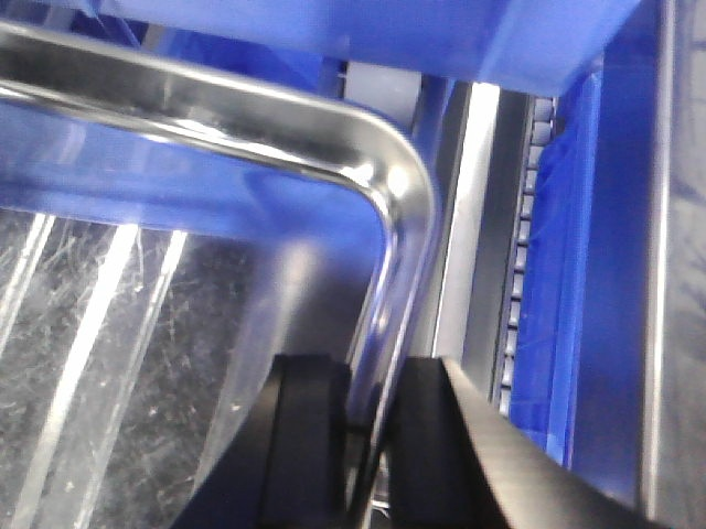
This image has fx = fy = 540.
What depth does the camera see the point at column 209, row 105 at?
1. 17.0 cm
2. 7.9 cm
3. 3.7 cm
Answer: 1.
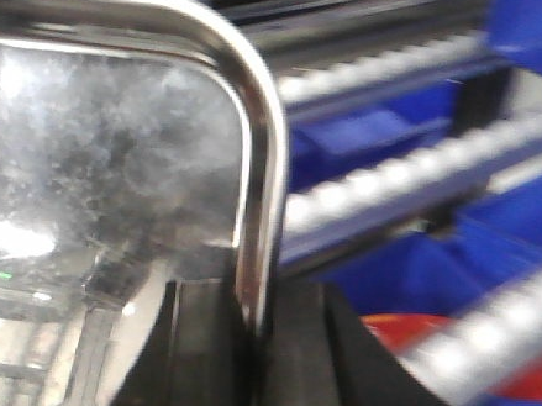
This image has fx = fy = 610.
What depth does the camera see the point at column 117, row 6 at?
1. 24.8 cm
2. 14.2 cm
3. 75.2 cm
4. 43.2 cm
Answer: 2.
